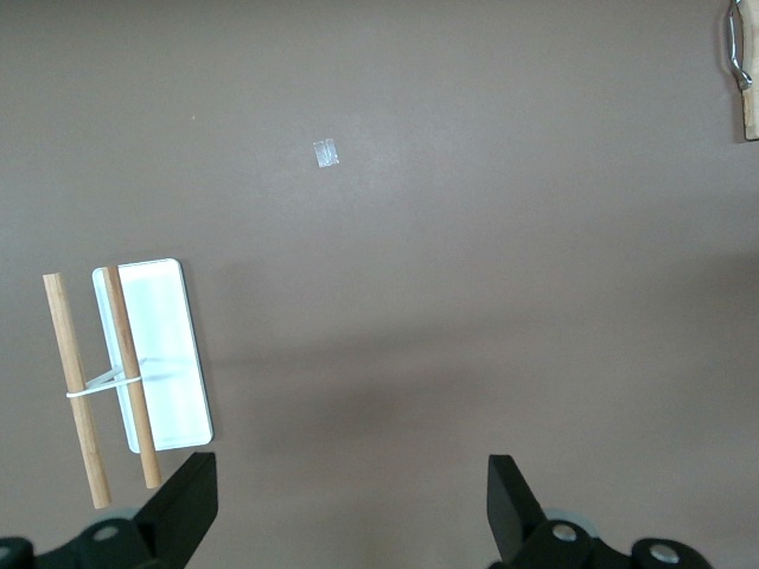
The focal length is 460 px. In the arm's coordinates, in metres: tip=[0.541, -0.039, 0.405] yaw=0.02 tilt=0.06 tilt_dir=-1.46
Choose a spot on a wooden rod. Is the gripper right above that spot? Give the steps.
Wooden rod: at (53, 281)
Spot straight below the gripper: (373, 290)
Offset right in the picture ≈ -0.299 m
Offset up in the picture ≈ 0.035 m
Picture right, in the arm's axes = (cos(yaw), sin(yaw)) = (cos(0.02), sin(0.02)) = (1.000, 0.020)
Picture up, in the arm's axes = (-sin(yaw), cos(yaw)) = (-0.020, 1.000)
Move = offset right × picture right + offset up × picture up = -0.299 × (1.000, 0.020) + 0.035 × (-0.020, 1.000) = (-0.300, 0.029) m
Goal = tip + move = (0.541, -0.039) + (-0.300, 0.029) = (0.241, -0.010) m
Length of the move = √((-0.300)² + 0.029²) = 0.301 m
Lined up (within 0.02 m)? 0.301 ≥ 0.02, so no
